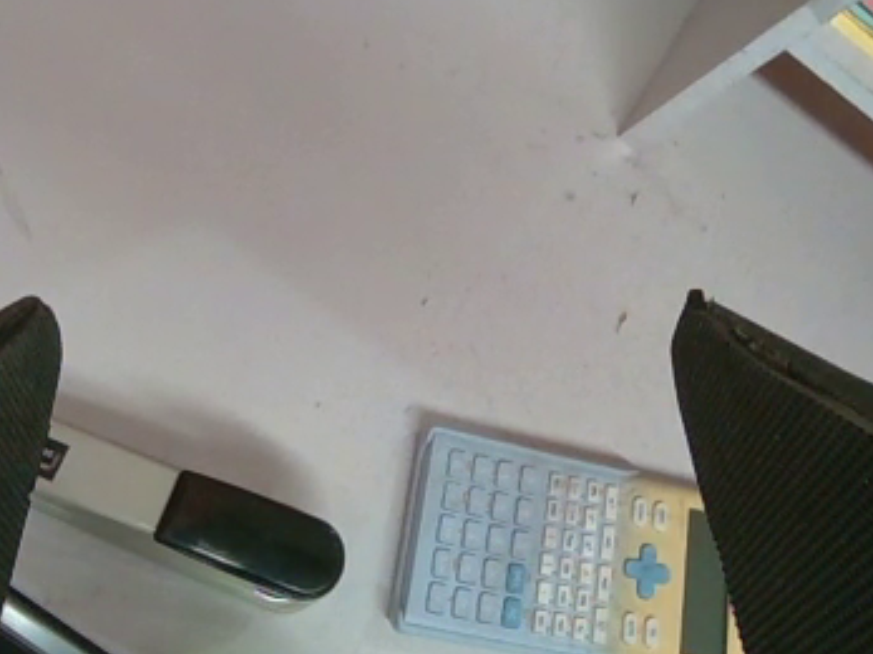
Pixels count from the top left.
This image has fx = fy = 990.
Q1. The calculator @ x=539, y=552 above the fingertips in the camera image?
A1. No.

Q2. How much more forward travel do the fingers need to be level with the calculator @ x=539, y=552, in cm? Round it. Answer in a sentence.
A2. For the fingertips to be even with the calculator @ x=539, y=552, the arm must advance 6 cm.

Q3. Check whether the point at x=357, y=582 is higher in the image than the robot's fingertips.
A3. No.

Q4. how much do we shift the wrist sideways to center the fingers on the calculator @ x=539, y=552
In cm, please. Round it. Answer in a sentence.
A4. Measured sideways from the fingers, the position of the calculator @ x=539, y=552 is 7 cm to the right.

